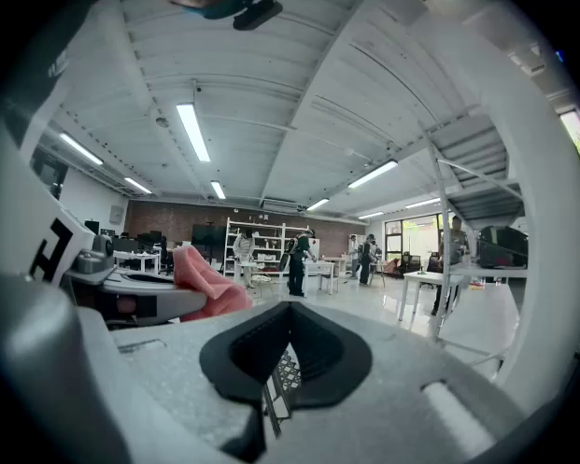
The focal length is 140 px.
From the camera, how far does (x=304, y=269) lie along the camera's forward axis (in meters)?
3.170

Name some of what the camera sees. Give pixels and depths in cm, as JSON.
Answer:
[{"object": "cloth", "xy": [205, 283], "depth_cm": 12.6}]

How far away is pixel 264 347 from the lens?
2.82 inches

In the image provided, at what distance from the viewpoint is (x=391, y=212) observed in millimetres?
4732

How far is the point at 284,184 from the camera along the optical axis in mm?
3802

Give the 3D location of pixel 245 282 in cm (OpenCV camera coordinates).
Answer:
(-113.7, 127.6, 336.0)

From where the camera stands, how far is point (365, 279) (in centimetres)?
392.4

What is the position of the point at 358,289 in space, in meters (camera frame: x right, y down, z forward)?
(1.881, 1.606, 3.489)

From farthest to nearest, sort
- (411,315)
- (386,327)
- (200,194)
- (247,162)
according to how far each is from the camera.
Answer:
(200,194), (247,162), (411,315), (386,327)

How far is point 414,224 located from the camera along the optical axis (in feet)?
13.739

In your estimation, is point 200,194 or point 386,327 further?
point 200,194

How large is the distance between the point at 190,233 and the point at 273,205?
9.978ft

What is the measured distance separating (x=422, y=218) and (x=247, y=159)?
5.909 metres

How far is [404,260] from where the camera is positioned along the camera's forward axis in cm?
431.5

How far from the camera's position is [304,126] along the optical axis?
1.823 metres

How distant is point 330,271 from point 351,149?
2751mm

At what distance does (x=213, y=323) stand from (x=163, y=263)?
16.556ft

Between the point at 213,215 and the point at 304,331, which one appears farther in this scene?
the point at 213,215
